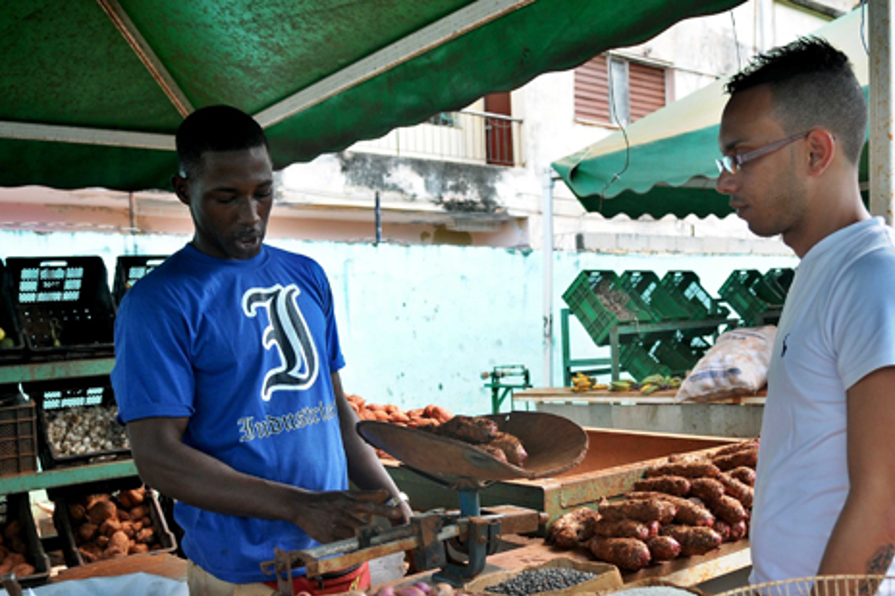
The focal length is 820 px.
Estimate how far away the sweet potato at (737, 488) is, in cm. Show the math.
Opposite edges: (717, 476), (753, 501)
Physical span ≈ 20.3 cm
Span in pixels = √((753 − 717)² + (501 − 476)²) = 44 px
Depth = focal length × physical span / span in pixels = 820 × 20.3 / 44 = 378.3 cm
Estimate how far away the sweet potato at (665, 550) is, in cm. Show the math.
Opposite edges: (647, 547), (681, 547)
Physical span ≈ 13.4 cm
Span in pixels = 681 − 647 = 34 px
Depth = focal length × physical span / span in pixels = 820 × 13.4 / 34 = 323.2 cm
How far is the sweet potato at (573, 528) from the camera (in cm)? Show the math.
Opposite edges: (548, 541), (599, 515)
Physical span ≈ 24.2 cm
Span in pixels = √((599 − 548)² + (541 − 515)²) = 57 px
Depth = focal length × physical span / span in pixels = 820 × 24.2 / 57 = 348.1 cm
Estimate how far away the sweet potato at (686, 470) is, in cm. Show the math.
Opposite edges: (644, 474), (720, 470)
Physical span ≈ 37.3 cm
Span in pixels = √((720 − 644)² + (474 − 470)²) = 76 px
Depth = focal length × physical span / span in pixels = 820 × 37.3 / 76 = 402.4 cm
